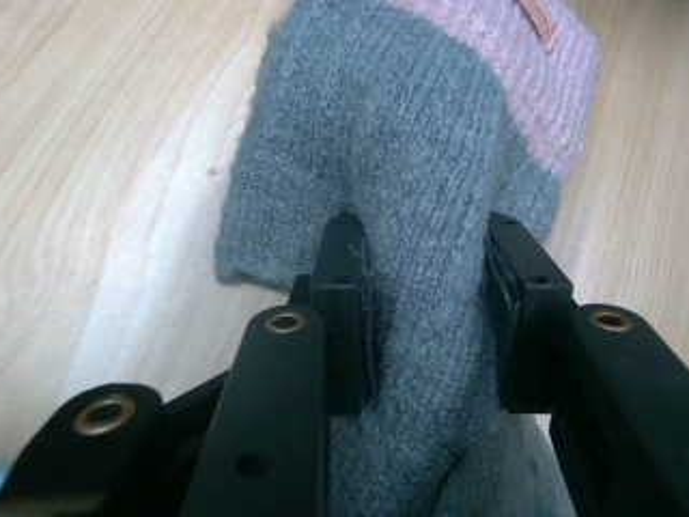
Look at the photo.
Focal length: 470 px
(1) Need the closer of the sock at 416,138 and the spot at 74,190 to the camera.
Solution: The sock at 416,138.
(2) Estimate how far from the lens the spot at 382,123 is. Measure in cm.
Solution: 9.8 cm.
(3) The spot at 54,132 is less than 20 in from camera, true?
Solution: Yes.
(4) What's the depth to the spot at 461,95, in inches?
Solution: 3.8 in.
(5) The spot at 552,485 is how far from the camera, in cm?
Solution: 9.1 cm.
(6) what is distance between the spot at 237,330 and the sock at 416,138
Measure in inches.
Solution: 4.6 in.
